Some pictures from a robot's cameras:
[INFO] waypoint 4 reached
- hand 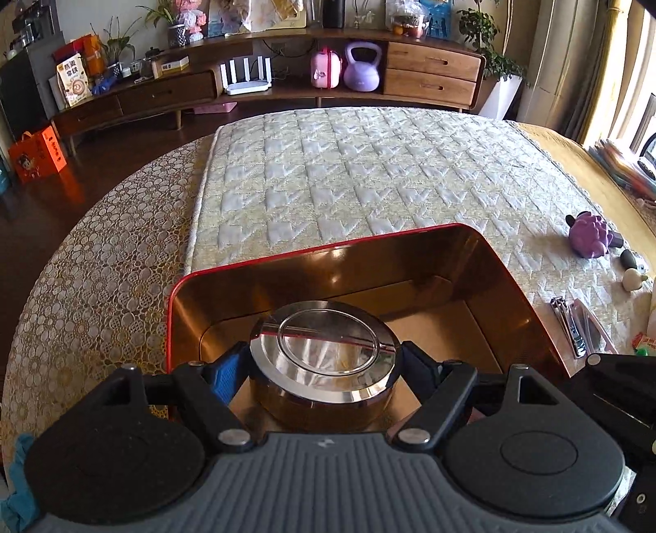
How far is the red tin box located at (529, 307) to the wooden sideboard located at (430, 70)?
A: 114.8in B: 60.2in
B: 60.2in
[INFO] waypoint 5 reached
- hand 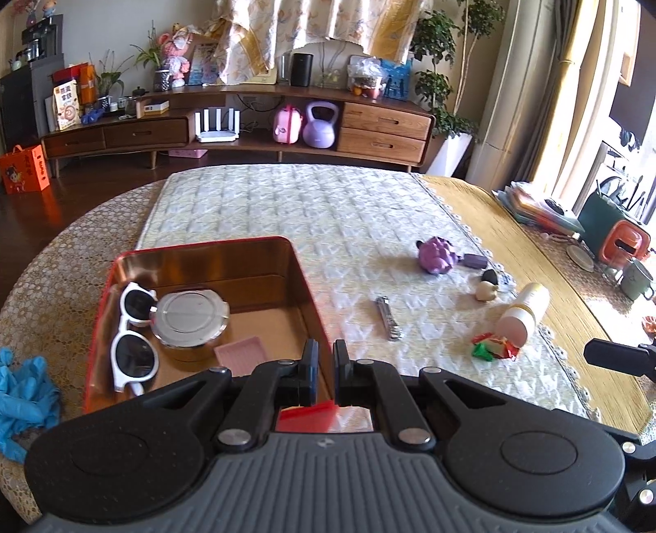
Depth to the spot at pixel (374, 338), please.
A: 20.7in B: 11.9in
B: 11.9in
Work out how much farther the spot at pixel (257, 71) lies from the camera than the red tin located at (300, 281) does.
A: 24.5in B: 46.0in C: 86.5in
B: 46.0in
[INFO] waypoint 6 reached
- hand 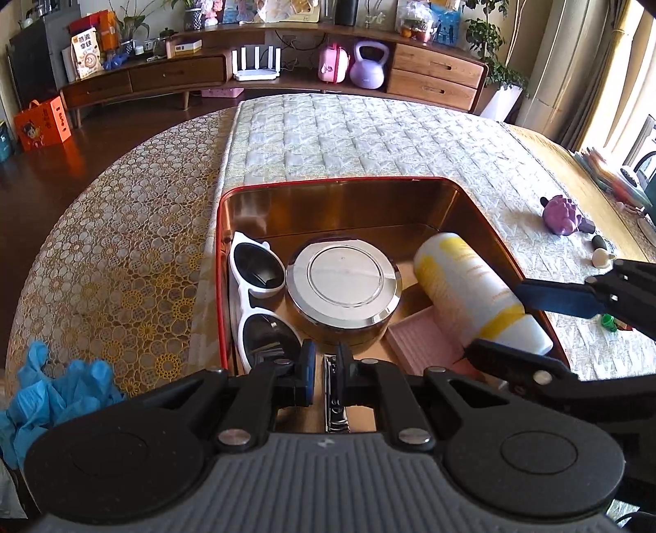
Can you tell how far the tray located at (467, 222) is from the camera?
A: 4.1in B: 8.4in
B: 8.4in
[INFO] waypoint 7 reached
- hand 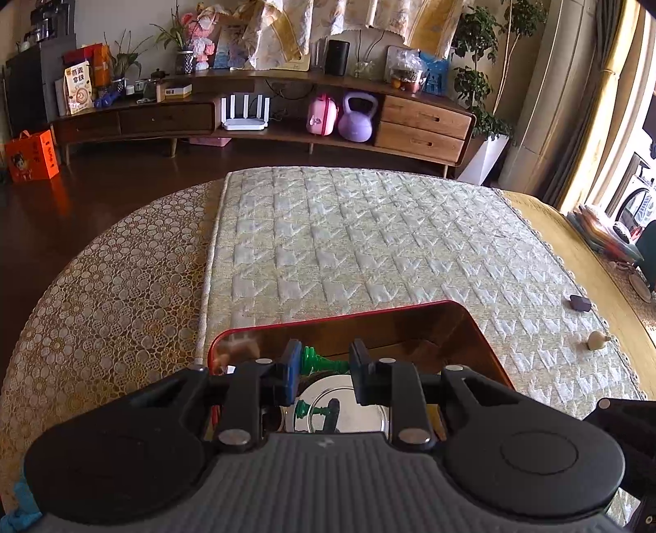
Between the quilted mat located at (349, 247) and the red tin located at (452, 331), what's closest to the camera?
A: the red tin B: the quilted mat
A: the red tin
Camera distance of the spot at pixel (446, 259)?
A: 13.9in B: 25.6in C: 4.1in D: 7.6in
A: 13.9in
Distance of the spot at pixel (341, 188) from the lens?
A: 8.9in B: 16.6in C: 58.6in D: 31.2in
B: 16.6in
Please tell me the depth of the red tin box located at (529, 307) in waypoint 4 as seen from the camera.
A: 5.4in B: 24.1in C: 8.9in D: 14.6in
A: 5.4in
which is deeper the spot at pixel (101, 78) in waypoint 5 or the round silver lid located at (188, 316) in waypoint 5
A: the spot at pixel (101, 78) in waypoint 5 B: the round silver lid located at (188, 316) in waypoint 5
A: the spot at pixel (101, 78) in waypoint 5
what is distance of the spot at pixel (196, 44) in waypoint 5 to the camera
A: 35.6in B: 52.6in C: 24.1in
B: 52.6in
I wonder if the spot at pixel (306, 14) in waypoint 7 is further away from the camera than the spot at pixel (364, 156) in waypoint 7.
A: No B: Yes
A: No
